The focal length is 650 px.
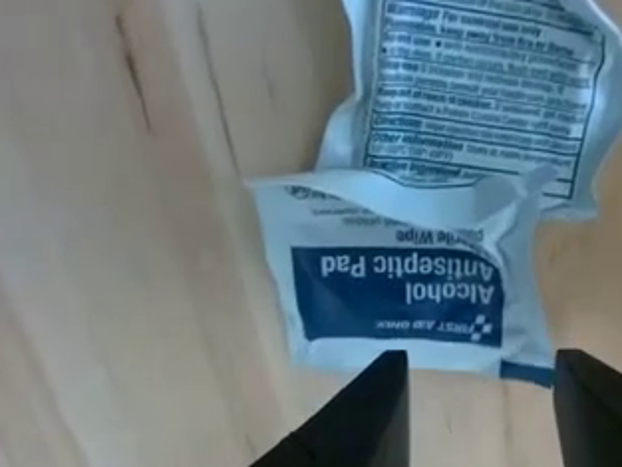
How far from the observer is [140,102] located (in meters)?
0.110

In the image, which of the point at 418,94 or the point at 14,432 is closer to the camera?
the point at 418,94

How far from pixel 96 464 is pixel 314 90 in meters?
0.092

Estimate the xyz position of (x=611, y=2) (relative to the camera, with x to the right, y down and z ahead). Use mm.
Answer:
(43, -34, 90)

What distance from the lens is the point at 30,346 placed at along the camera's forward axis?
0.435ft

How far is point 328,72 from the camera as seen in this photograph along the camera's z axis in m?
0.102

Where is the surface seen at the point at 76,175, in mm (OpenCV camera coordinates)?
(-38, -9, 117)

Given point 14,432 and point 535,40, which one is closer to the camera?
point 535,40

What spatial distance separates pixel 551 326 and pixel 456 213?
0.029 m

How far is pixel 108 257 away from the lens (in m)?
0.122

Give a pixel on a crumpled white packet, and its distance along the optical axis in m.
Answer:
(479, 68), 0.095 m

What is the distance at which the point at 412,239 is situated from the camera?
10.7cm

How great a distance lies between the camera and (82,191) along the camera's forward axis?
0.118 meters

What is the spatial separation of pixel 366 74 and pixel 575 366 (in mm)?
54

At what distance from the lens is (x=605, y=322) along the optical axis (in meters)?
0.107

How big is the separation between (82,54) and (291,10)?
33 millimetres

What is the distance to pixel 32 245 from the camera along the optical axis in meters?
0.124
